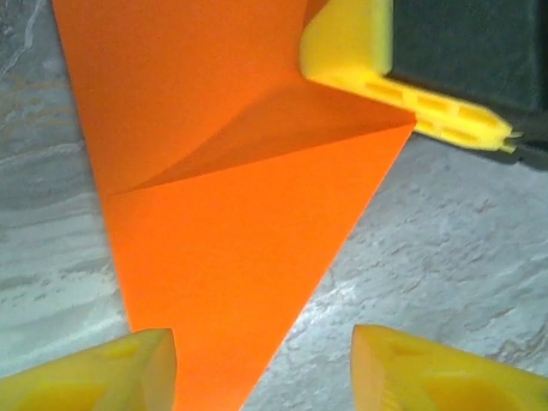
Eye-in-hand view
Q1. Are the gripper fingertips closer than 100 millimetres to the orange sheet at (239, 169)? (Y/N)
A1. Y

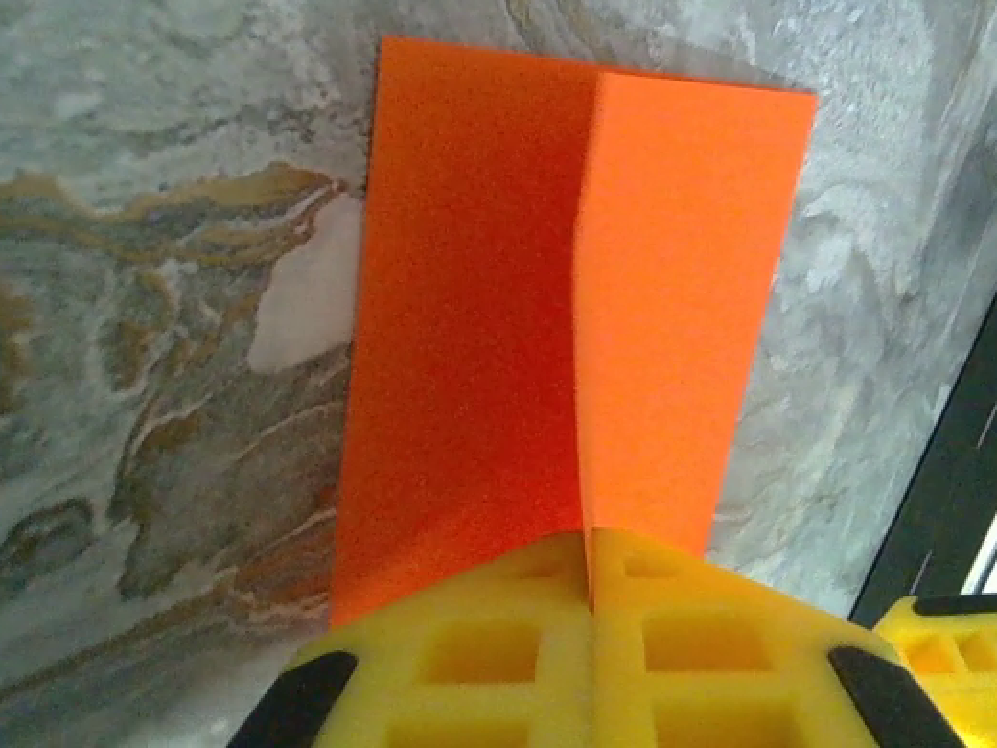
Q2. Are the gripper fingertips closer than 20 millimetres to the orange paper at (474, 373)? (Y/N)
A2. N

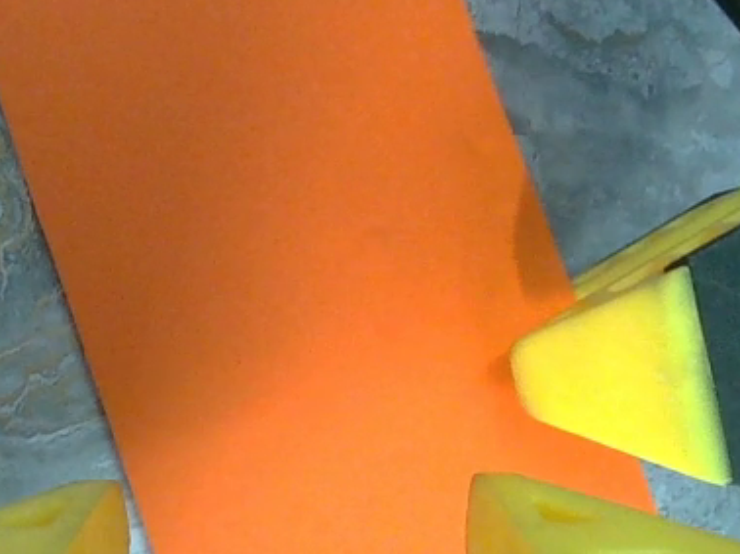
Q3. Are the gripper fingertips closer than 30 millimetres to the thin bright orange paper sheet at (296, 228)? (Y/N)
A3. N

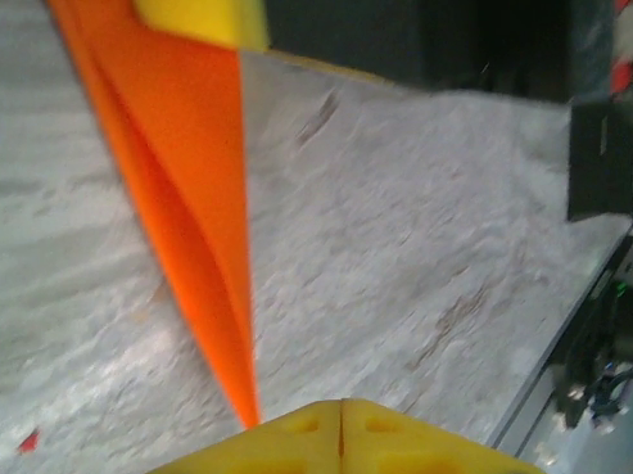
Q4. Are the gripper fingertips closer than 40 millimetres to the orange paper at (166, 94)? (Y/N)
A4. N

